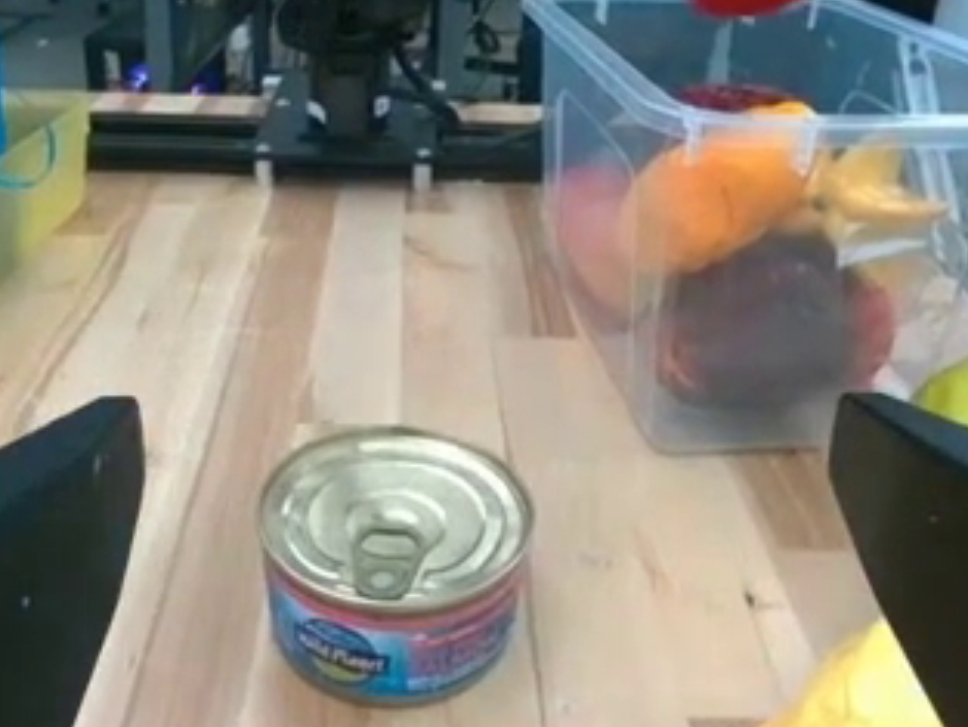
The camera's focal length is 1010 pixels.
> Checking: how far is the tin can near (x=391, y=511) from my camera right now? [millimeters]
317 mm
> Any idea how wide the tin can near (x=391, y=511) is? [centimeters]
7.6 cm
